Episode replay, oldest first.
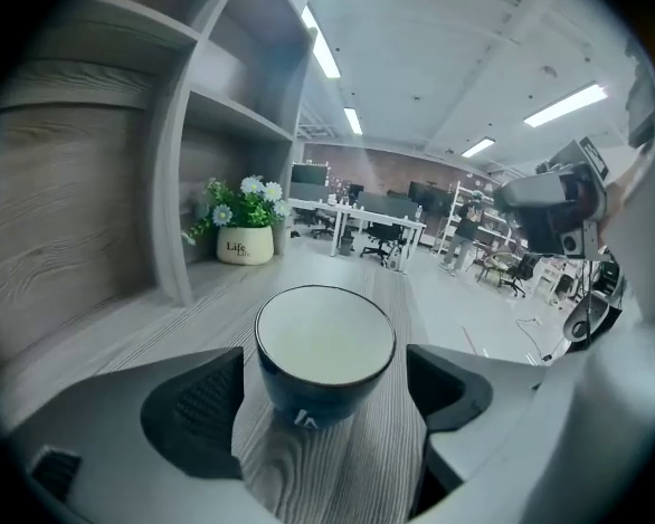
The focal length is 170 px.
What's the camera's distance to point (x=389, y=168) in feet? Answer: 12.9
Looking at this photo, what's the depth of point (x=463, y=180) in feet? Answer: 11.2
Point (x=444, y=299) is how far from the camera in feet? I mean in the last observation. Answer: 6.1
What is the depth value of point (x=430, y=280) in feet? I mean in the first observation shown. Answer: 7.7
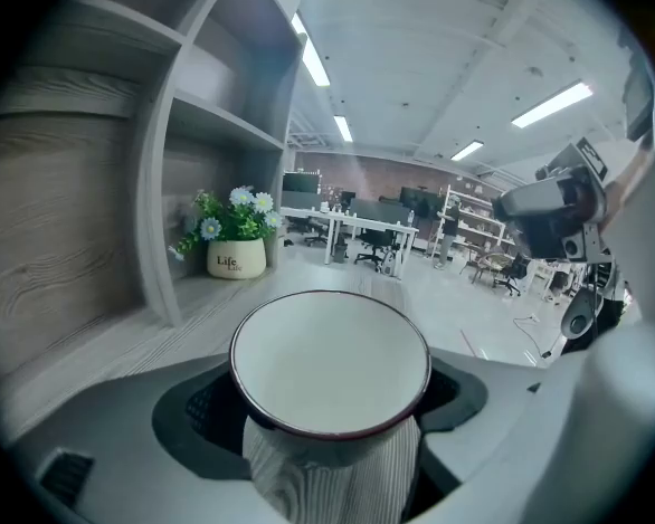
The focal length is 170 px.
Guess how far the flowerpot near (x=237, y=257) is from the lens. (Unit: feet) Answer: 1.0
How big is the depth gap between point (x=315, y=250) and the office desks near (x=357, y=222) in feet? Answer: 3.2
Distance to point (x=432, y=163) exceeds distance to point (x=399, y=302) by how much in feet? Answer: 10.9
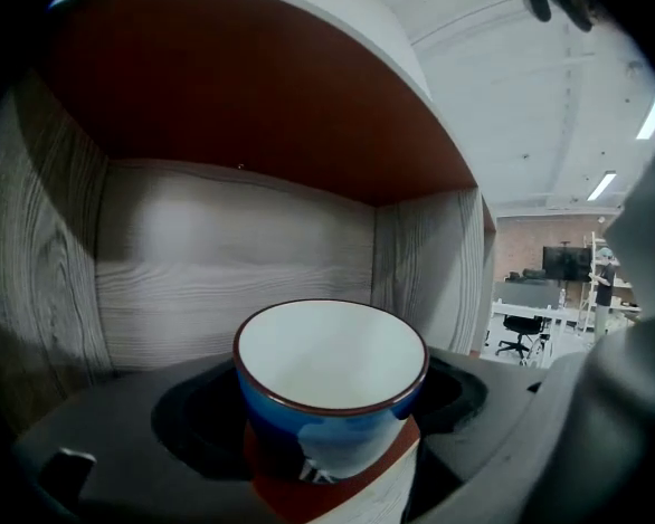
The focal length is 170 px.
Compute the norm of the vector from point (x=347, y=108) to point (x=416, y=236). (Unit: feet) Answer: 0.5
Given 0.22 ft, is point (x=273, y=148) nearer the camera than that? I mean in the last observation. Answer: Nope
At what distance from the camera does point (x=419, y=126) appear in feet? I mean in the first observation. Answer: 9.3
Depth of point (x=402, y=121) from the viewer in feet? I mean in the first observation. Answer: 9.2
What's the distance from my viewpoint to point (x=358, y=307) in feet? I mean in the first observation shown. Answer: 0.4
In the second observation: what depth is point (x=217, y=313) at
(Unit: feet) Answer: 0.7
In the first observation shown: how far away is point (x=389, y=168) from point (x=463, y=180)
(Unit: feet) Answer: 6.6
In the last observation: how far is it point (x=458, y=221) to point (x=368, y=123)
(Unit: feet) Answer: 0.4
